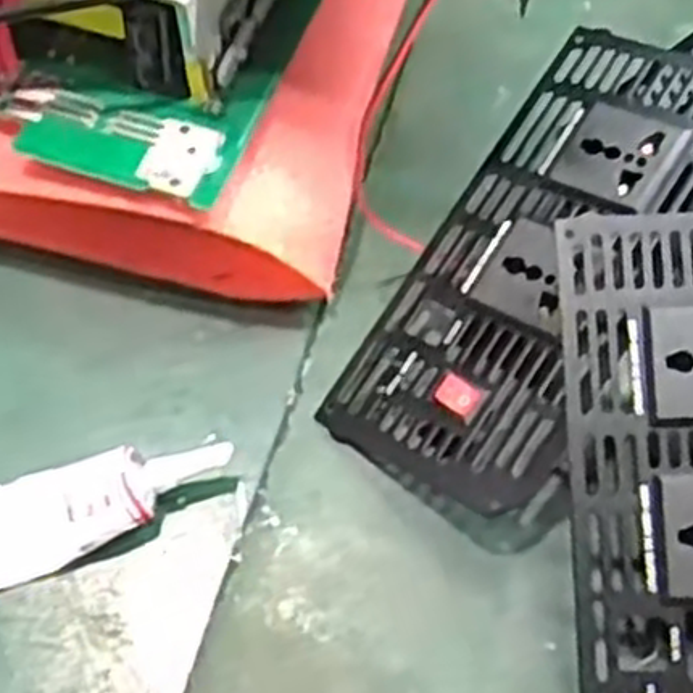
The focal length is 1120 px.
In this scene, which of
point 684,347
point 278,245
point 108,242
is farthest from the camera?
point 108,242

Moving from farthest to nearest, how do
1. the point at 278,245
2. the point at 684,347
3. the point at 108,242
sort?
the point at 108,242 > the point at 278,245 > the point at 684,347

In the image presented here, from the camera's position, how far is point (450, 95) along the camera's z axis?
488 mm

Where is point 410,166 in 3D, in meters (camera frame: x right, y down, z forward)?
(0.028, -0.077, 0.475)

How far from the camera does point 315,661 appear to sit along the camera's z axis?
0.375 meters

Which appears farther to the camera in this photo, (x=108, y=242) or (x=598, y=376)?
(x=108, y=242)

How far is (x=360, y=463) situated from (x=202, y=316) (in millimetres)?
91

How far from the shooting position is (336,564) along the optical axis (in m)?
0.390

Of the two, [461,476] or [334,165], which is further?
[334,165]

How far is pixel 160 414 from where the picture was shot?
1.381ft

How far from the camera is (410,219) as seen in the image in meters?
0.460

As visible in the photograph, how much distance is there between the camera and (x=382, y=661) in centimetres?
37.5

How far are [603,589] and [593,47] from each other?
212 mm

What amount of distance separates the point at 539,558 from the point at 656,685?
0.056 m

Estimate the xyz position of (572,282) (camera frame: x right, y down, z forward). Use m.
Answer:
(0.077, -0.022, 0.375)

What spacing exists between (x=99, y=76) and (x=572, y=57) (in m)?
0.186

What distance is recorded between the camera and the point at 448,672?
373mm

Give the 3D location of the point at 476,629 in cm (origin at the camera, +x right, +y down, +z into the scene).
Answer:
(4.4, 9.5, 37.8)

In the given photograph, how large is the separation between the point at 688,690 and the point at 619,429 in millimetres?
83

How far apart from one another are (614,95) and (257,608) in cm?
23.1

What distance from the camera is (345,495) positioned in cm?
39.9

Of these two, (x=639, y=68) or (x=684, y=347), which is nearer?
(x=684, y=347)

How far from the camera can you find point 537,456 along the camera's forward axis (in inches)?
14.81
